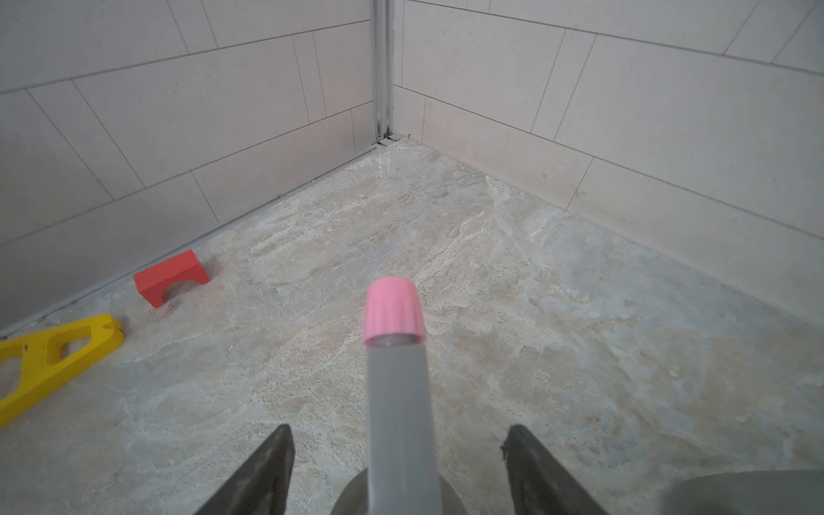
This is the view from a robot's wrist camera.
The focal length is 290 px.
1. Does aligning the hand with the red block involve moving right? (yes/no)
no
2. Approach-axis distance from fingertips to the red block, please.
218 mm in the pointing direction.
